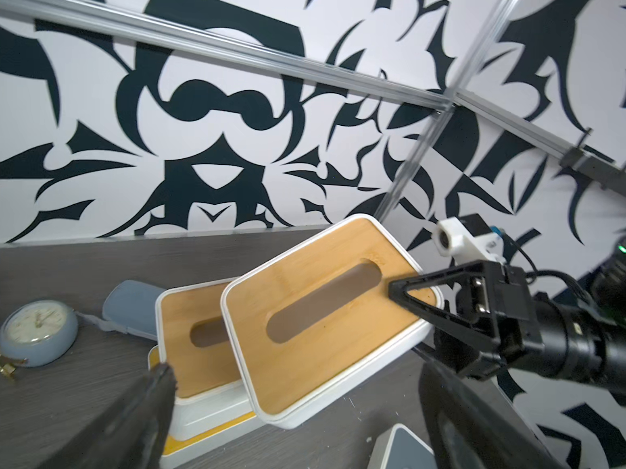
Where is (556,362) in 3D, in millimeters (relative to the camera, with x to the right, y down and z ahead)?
(185, 92, 225)

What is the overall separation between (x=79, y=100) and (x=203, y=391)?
474 millimetres

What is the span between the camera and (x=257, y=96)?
55.5 cm

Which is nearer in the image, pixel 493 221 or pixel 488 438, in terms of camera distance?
pixel 488 438

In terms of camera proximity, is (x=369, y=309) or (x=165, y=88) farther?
(x=165, y=88)

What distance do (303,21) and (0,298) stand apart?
0.700m

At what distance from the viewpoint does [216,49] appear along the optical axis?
44.7 cm

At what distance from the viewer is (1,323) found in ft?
1.296

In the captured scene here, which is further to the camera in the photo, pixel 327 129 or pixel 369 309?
pixel 327 129

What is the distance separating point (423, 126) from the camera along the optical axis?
837mm

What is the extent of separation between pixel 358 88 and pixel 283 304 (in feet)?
1.783

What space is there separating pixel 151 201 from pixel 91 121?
0.611ft

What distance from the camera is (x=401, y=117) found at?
0.775m

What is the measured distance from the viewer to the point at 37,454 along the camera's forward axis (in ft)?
1.065

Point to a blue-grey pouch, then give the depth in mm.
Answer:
(130, 306), 449 mm

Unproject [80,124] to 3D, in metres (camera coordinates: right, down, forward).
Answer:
(-0.403, -0.178, 0.432)

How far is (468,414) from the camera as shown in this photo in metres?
0.078

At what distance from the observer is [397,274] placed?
25.0 centimetres

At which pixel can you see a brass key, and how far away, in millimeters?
(3, 369), 358 millimeters

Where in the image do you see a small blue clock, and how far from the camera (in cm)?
(37,330), 36.5 cm
